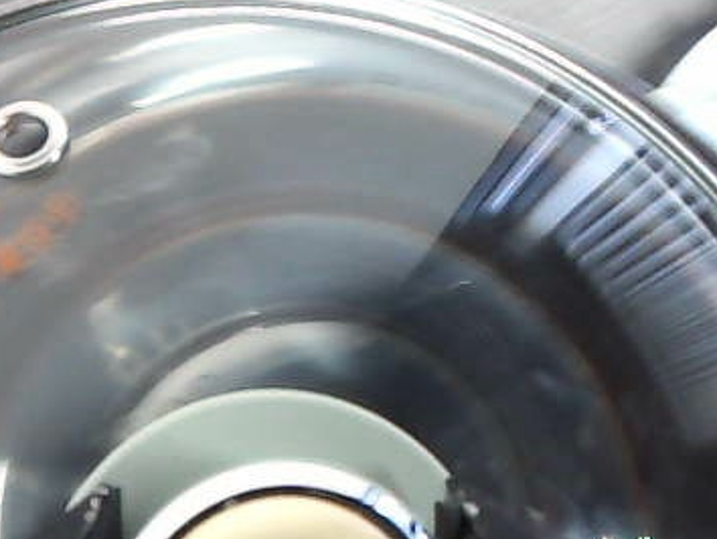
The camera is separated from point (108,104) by 16.8 cm.
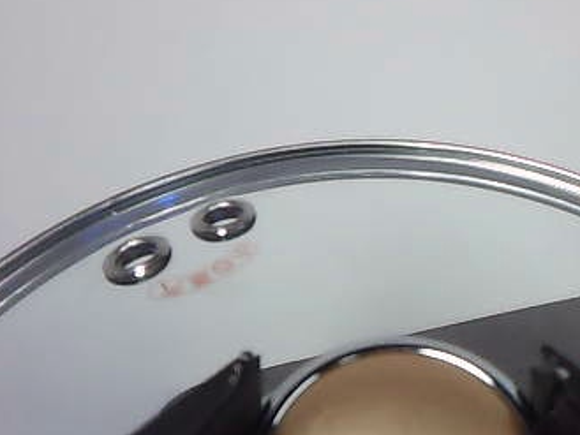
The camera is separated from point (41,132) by 84.5 cm.
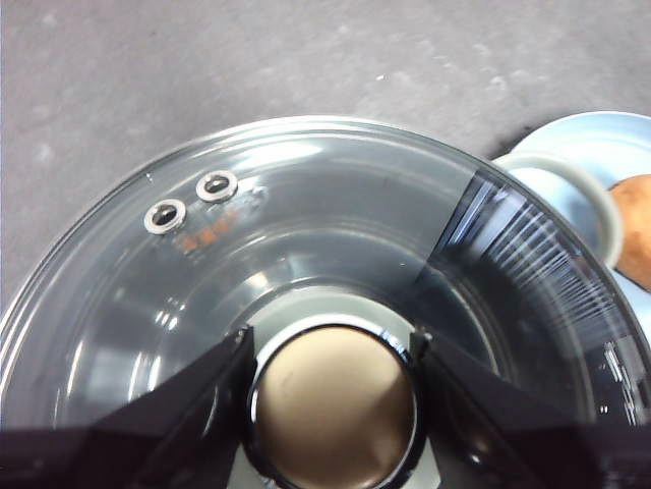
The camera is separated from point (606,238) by 21.1 cm.
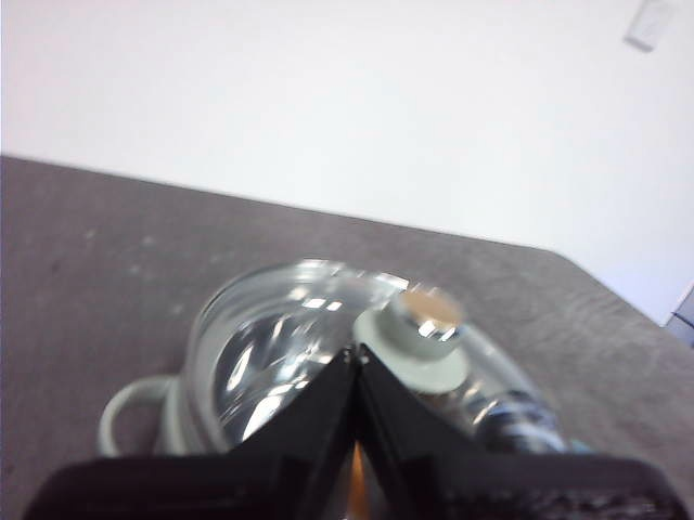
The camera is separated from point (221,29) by 70.9 cm.
